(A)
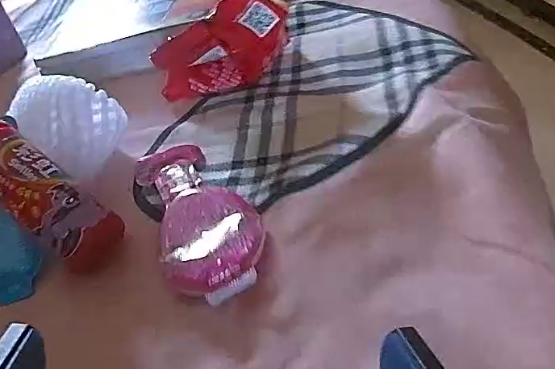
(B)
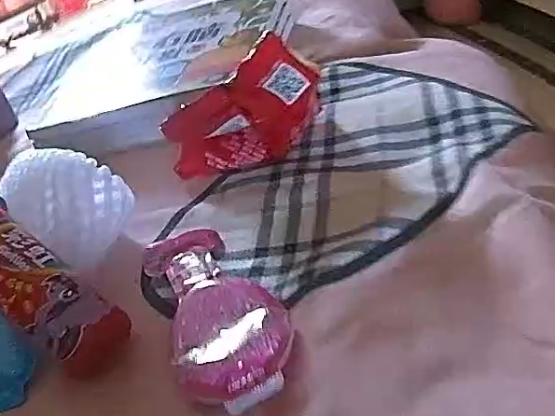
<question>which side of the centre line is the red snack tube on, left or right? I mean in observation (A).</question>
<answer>Left.</answer>
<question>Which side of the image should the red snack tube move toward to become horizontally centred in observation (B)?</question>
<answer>Right.</answer>
